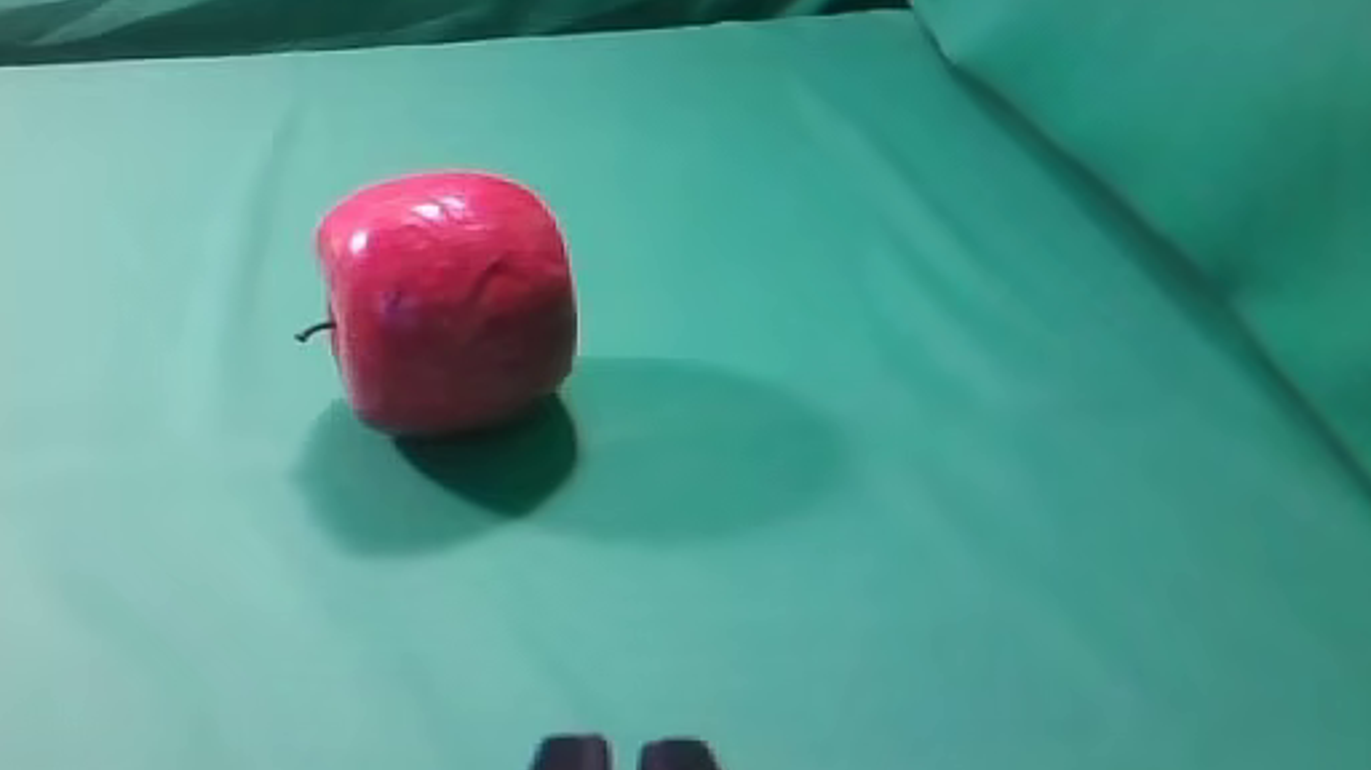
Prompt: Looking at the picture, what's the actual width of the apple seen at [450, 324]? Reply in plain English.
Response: The apple seen at [450, 324] is approximately 6.7 cm in width.

